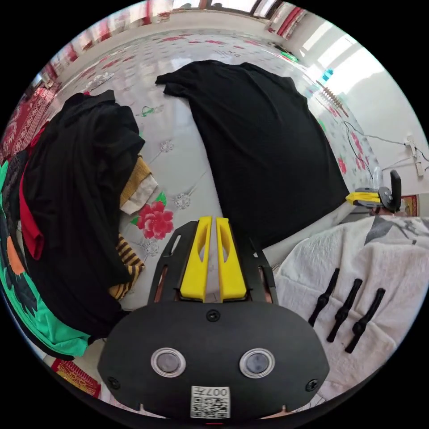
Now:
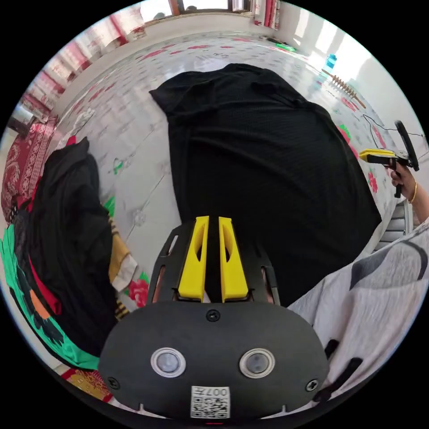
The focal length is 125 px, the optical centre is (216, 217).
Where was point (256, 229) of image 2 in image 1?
[260, 164]
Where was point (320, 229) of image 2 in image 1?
[302, 178]
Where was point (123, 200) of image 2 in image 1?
[151, 134]
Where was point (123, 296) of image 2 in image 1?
[129, 227]
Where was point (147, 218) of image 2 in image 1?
[176, 147]
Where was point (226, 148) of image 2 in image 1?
[240, 115]
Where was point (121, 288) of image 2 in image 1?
[132, 212]
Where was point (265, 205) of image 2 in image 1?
[266, 152]
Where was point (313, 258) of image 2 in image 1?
[299, 196]
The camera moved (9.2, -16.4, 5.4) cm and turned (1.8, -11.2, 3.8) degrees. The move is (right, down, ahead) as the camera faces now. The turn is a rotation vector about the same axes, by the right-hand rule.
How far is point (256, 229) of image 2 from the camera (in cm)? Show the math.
Match in image 1: (260, 164)
Lens distortion: too large to triangulate
Depth ≈ 23.1 cm
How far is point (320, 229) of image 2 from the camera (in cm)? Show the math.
Match in image 1: (302, 178)
Lens distortion: too large to triangulate
Depth ≈ 22.7 cm
